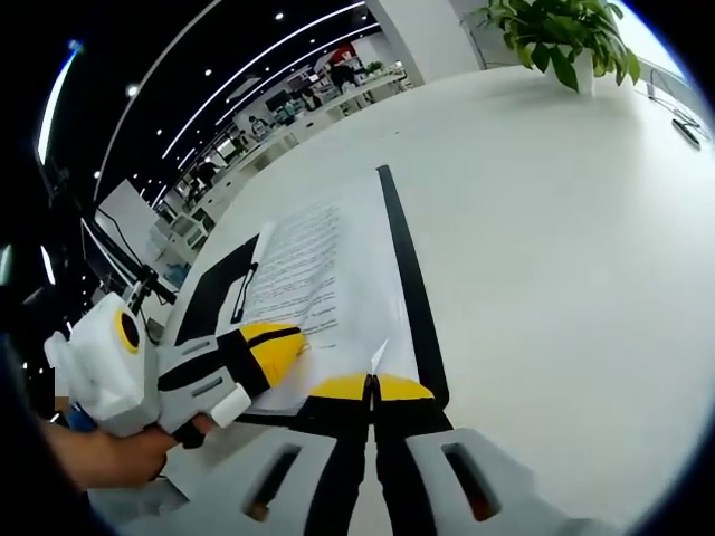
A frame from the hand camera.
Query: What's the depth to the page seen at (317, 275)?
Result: It's roughly 21.7 centimetres from the lens.
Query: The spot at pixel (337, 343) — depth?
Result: Somewhere near 15.8 centimetres.
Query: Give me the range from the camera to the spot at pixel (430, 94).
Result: Roughly 55.8 centimetres from the viewpoint.
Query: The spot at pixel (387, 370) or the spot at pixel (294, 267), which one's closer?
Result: The spot at pixel (387, 370) is nearer.
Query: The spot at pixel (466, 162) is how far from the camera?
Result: Roughly 24.2 centimetres from the viewpoint.
